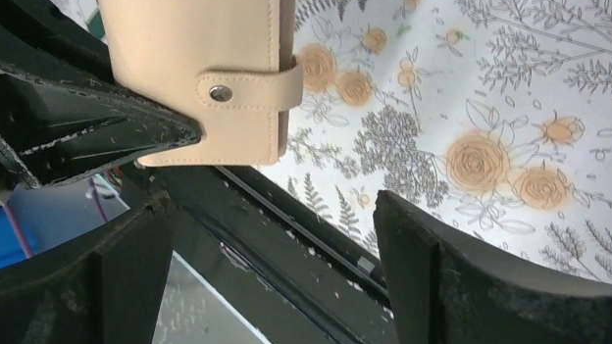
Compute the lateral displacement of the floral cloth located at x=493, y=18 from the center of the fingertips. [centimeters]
right by 14.2

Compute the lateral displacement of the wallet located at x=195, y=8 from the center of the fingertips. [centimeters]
left by 3.0

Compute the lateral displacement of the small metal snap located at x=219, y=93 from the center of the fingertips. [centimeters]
left by 2.4

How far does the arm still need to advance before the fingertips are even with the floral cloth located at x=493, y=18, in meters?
0.159

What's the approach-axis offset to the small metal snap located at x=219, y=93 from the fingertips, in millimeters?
55

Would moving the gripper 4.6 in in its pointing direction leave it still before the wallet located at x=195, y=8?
No

